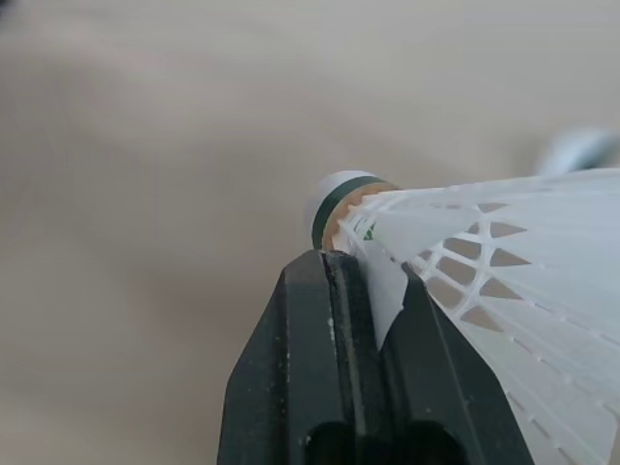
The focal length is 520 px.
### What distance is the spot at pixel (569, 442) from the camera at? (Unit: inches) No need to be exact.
4 inches.

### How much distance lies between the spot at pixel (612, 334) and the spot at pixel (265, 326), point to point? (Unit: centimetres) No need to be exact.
8 centimetres.

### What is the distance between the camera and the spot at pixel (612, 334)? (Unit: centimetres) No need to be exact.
11 centimetres.

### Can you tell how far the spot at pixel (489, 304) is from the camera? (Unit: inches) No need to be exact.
4 inches.

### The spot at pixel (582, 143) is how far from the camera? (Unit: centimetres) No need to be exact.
16 centimetres.

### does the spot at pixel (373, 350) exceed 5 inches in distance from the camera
No.

